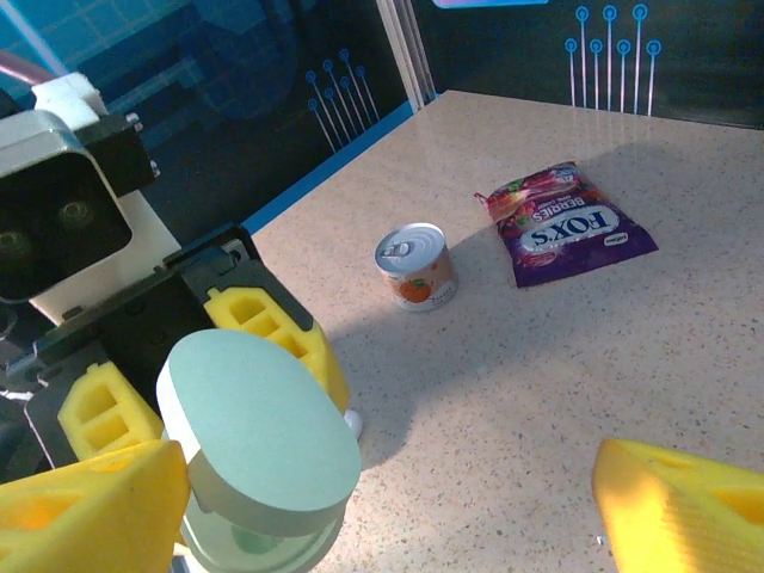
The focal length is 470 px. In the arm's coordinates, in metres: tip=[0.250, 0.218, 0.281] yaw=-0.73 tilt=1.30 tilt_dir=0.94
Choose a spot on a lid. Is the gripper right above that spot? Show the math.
Lid: at (256, 424)
Where the gripper would land: below the image
Error right in the image ≈ -0.030 m
Error up in the image ≈ 0.012 m
Image right, in the arm's axes = (cos(yaw), sin(yaw)) = (cos(-0.73), sin(-0.73)) = (0.745, -0.667)
Image up, in the arm's axes = (-sin(yaw), cos(yaw)) = (0.667, 0.745)
Move = error right × image right + error up × image up = -0.030 × (0.745, -0.667) + 0.012 × (0.667, 0.745) = (-0.014, 0.029) m
New position = tip + move = (0.250, 0.218) + (-0.014, 0.029) = (0.236, 0.247) m
Distance to move = √((-0.014)² + 0.029²) = 0.032 m
Lined up (within 0.02 m)? 0.032 ≥ 0.02, so no
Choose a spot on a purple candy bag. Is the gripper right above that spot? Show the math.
Purple candy bag: at (567, 225)
Where the gripper would land: below the image
Error right in the image ≈ 0.113 m
Error up in the image ≈ 0.341 m
Image right, in the arm's axes = (cos(yaw), sin(yaw)) = (cos(-0.73), sin(-0.73)) = (0.745, -0.667)
Image up, in the arm's axes = (-sin(yaw), cos(yaw)) = (0.667, 0.745)
Move = error right × image right + error up × image up = 0.113 × (0.745, -0.667) + 0.341 × (0.667, 0.745) = (0.312, 0.179) m
New position = tip + move = (0.250, 0.218) + (0.312, 0.179) = (0.562, 0.397) m
Distance to move = √(0.312² + 0.179²) = 0.360 m
Lined up (within 0.02 m)? 0.360 ≥ 0.02, so no
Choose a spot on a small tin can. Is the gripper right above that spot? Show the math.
Small tin can: at (413, 265)
Where the gripper would land: below the image
Error right in the image ≈ -0.041 m
Error up in the image ≈ 0.310 m
Image right, in the arm's axes = (cos(yaw), sin(yaw)) = (cos(-0.73), sin(-0.73)) = (0.745, -0.667)
Image up, in the arm's axes = (-sin(yaw), cos(yaw)) = (0.667, 0.745)
Move = error right × image right + error up × image up = -0.041 × (0.745, -0.667) + 0.310 × (0.667, 0.745) = (0.176, 0.258) m
New position = tip + move = (0.250, 0.218) + (0.176, 0.258) = (0.426, 0.476) m
Distance to move = √(0.176² + 0.258²) = 0.312 m
Lined up (within 0.02 m)? 0.312 ≥ 0.02, so no
